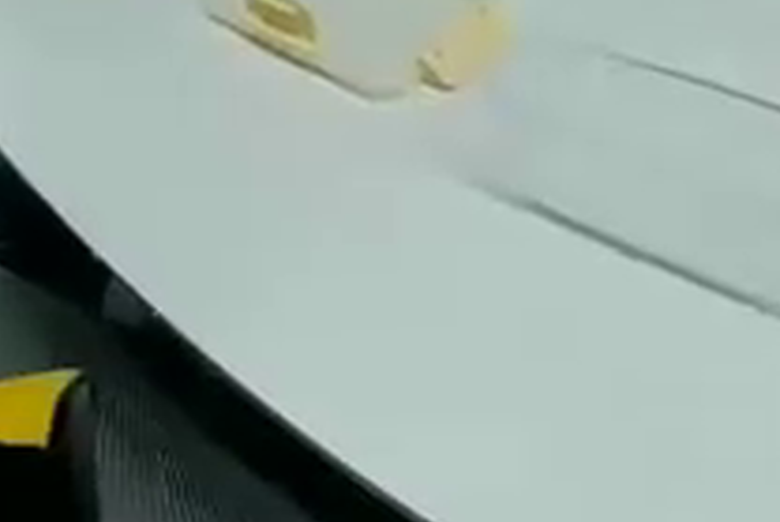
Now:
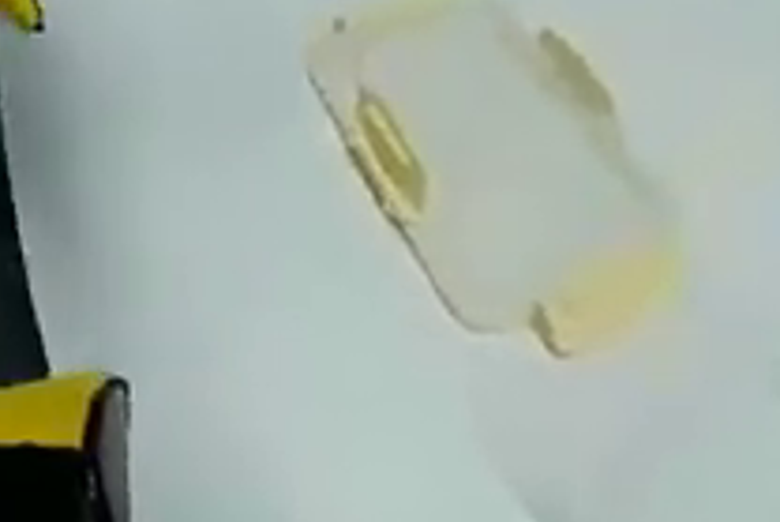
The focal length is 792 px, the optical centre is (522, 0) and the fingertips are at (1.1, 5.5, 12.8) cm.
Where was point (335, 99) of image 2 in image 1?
[226, 13]
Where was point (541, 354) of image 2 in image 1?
[435, 95]
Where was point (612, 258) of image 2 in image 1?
[463, 30]
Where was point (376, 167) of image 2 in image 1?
[272, 32]
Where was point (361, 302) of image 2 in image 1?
[295, 113]
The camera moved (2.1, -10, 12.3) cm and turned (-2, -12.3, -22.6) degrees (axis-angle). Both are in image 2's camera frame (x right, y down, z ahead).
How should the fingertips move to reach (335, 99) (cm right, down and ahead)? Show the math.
Same point in image 1: (226, 13)
Lens distortion: small
Without the rotation = (226, 13) rotated by (2, 12.3, 22.6) degrees = (425, -91)
Disparity in y = -91 − 99 = -190 px
Pixels from centre = -91 − 0 = -91 px
Depth = (focal length × move down − pixels from centre × move ahead) / disparity = (792 × (-10) − (-91) × 12.3) / (-190) = (-7920 − (-1119.3)) / (-190) = -6800.7 / (-190) = 35.8 cm
Right of the camera ≈ -8.6 cm
Down from the camera ≈ 4.6 cm
From the fingertips = (right, down, depth) − fingertips = (-8.6, 4.6, 35.8) − (1.1, 5.5, 12.8) = (-9.7, -0.9, 23.0) cm
Between the fingers? no
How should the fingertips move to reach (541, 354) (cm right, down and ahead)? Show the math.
Same point in image 1: (435, 95)
Lens distortion: too large to triangulate
Depth ≈ 27.2 cm
Right of the camera ≈ 0.7 cm
Down from the camera ≈ 13.1 cm
From the fingertips = (right, down, depth) − fingertips = (0.7, 13.1, 27.2) − (1.1, 5.5, 12.8) = (-0.4, 7.6, 14.4) cm
Between the fingers? no
